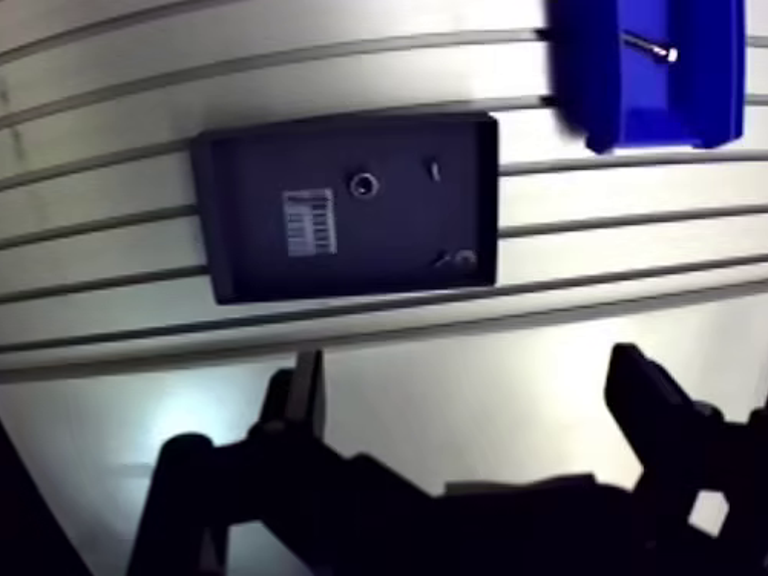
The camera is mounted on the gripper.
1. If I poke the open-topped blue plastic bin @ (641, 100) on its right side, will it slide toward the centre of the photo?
yes
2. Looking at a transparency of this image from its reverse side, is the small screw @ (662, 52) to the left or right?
left
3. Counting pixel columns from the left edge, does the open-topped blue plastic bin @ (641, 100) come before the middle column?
no
